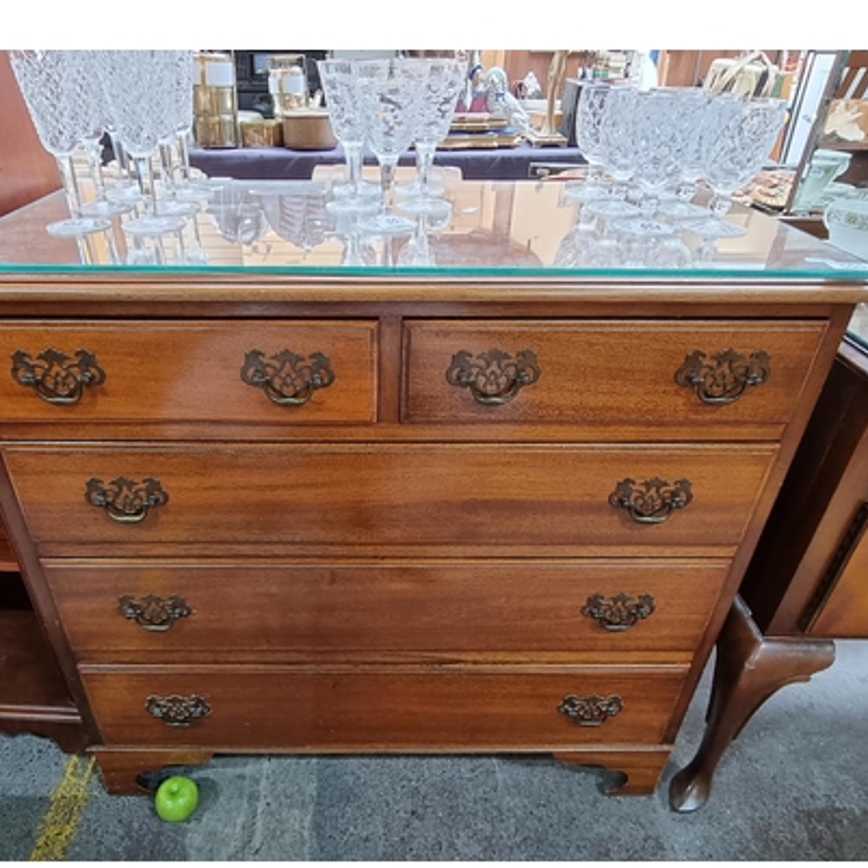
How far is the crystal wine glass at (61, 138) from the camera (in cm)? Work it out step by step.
Endpoints: (45, 49), (88, 235)
Physical span ~ 27.7 cm
Apparent span = sqrt((88 - 45)**2 + (235 - 49)**2) = 191 px
Focal length ~ 660 px
Distance = focal length * physical span / apparent span = 660 * 27.7 / 191 = 95.7 cm
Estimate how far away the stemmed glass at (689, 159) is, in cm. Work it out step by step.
Endpoints: (695, 89), (678, 215)
Physical span ~ 19.6 cm
Apparent span = sqrt((695 - 678)**2 + (215 - 89)**2) = 127 px
Distance = focal length * physical span / apparent span = 660 * 19.6 / 127 = 101.9 cm
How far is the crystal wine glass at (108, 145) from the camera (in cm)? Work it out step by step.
Endpoints: (96, 51), (100, 218)
Physical span ~ 26.0 cm
Apparent span = sqrt((100 - 96)**2 + (218 - 51)**2) = 167 px
Distance = focal length * physical span / apparent span = 660 * 26.0 / 167 = 102.8 cm
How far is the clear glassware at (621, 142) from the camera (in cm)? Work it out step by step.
Endpoints: (620, 84), (615, 198)
Physical span ~ 18.4 cm
Apparent span = sqrt((620 - 615)**2 + (198 - 84)**2) = 114 px
Distance = focal length * physical span / apparent span = 660 * 18.4 / 114 = 106.5 cm
